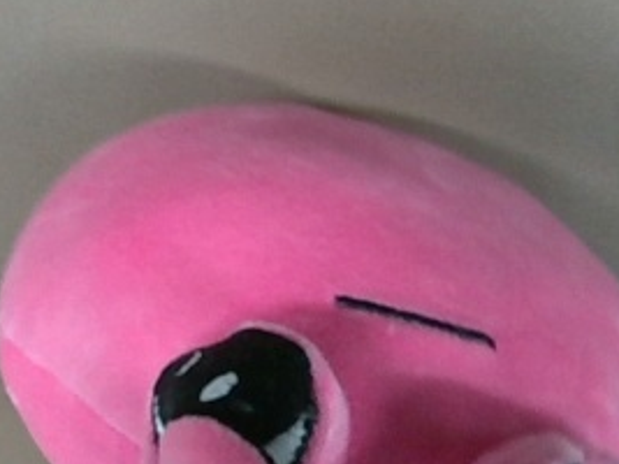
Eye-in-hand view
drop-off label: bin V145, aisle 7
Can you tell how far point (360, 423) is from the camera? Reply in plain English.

From the viewpoint of this photo, point (360, 423) is 186 mm away.

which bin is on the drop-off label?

Bin V145

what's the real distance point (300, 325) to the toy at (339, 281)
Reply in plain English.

From point (300, 325) to the toy at (339, 281) it is 16 mm.

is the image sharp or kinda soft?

It's a bit soft and grainy, with little fine detail.

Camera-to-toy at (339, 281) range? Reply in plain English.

The distance from the camera to the toy at (339, 281) is 205 mm.

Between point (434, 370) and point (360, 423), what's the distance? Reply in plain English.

The segment joining point (434, 370) and point (360, 423) has a length of 21 mm.

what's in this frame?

A close-up of a pink plush toy with a black-and-white eye and a short dark line on it, against a plain greyish-beige background.

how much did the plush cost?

Can't tell the price from the photo.

